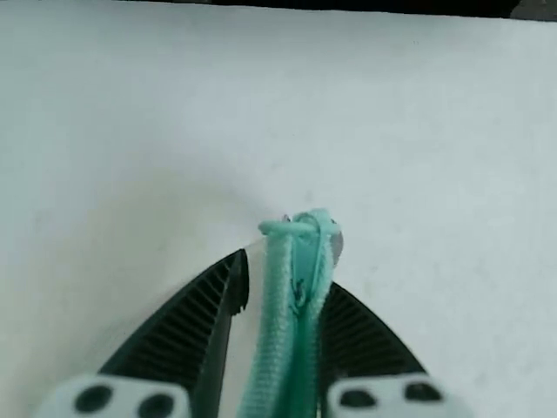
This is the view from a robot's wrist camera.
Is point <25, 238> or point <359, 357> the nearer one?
Between point <25, 238> and point <359, 357>, the lens is nearest to point <359, 357>.
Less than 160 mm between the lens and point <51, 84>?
No.
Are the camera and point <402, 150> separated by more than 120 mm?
Yes.
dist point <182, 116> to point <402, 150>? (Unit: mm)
The distance from point <182, 116> to point <402, 150> is 166 mm.
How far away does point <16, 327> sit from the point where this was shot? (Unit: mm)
The depth at point <16, 327> is 270 mm.
